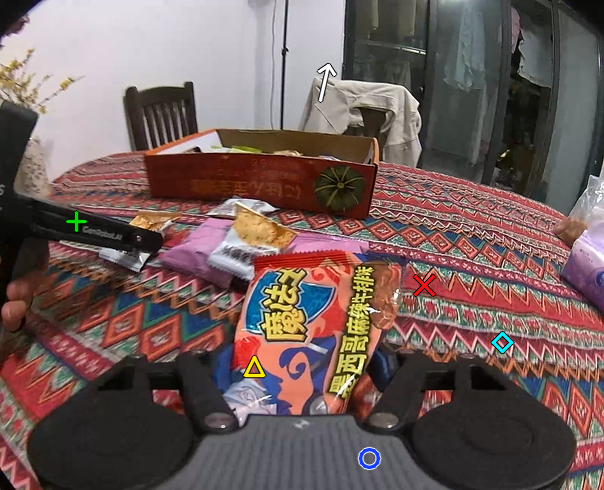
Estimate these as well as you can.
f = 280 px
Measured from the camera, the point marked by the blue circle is 4 cm away.
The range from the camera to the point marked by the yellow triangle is 11 cm.
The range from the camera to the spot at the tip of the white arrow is 146 cm.
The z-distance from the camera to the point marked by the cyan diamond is 17 cm.
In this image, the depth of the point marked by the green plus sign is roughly 13 cm.
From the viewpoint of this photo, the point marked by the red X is 23 cm away.
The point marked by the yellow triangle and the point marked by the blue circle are 7 cm apart.
